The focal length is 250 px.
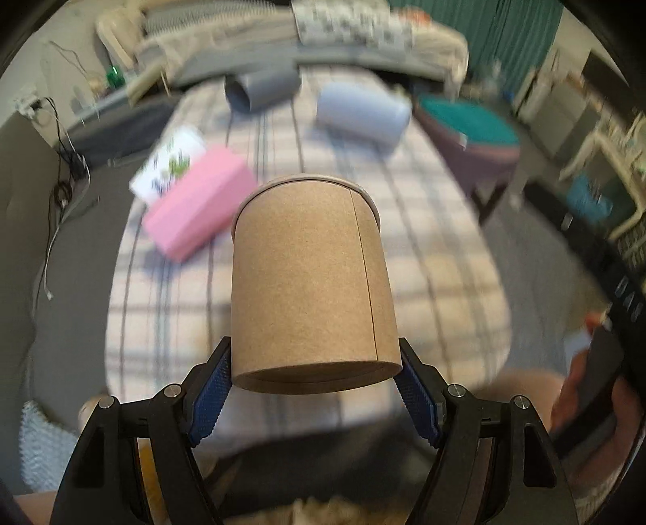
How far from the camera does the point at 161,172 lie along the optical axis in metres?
0.183

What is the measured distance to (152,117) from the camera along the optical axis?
511 millimetres

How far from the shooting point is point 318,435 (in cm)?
15.1

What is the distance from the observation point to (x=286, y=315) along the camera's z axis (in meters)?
0.081

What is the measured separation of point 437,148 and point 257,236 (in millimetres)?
509

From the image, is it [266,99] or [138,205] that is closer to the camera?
[138,205]

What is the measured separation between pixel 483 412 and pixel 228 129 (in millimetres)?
381

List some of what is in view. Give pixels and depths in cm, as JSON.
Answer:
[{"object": "brown cardboard cup", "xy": [308, 278], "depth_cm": 8.6}, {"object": "plaid-covered table", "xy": [436, 258], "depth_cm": 20.9}]

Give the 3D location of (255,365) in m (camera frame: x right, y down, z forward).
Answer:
(-0.020, 0.031, 0.080)

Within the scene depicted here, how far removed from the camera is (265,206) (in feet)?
0.342

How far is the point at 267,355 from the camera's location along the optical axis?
3.10 inches

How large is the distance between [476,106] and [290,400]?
2.608 feet

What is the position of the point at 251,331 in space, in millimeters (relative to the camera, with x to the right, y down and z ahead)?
(-22, 20, 86)

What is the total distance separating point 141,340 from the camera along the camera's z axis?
172 mm

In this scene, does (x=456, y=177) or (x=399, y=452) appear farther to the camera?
(x=456, y=177)

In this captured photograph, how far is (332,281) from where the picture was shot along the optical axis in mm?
86

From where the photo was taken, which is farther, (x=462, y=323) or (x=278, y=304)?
(x=462, y=323)

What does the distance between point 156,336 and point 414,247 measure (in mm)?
240
